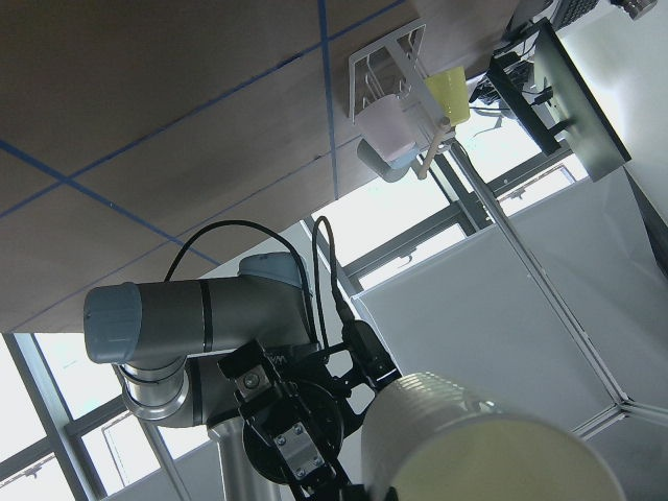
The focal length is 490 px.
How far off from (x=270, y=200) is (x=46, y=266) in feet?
1.602

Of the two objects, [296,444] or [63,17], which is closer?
[296,444]

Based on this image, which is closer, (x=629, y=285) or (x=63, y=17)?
(x=63, y=17)

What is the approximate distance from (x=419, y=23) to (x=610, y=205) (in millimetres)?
2511

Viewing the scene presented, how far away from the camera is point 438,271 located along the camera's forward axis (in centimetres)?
266.6

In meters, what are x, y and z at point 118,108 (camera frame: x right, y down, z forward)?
(-0.253, -0.170, 0.567)

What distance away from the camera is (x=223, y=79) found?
0.627 meters

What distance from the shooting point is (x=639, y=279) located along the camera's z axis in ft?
9.019

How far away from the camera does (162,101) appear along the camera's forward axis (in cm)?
60.0

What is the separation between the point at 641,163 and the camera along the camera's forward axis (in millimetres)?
2649

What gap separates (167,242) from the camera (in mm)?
1039

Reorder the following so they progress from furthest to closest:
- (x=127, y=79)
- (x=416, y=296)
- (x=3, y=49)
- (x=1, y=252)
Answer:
(x=416, y=296), (x=1, y=252), (x=127, y=79), (x=3, y=49)

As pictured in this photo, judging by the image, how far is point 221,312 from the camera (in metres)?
0.499

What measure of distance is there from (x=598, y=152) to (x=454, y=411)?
3.534ft

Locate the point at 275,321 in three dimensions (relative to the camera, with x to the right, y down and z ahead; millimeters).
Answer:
(-64, 74, 520)

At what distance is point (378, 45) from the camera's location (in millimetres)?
742

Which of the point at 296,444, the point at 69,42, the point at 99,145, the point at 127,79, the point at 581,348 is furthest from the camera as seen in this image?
the point at 581,348

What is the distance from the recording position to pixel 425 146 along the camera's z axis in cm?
85.4

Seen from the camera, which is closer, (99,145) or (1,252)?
(99,145)

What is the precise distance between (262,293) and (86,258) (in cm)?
52.9

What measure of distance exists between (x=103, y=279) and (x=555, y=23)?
4.395 feet

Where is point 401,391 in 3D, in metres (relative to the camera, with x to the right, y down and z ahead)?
(0.028, 0.058, 0.205)

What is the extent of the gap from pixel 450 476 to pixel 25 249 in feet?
2.489
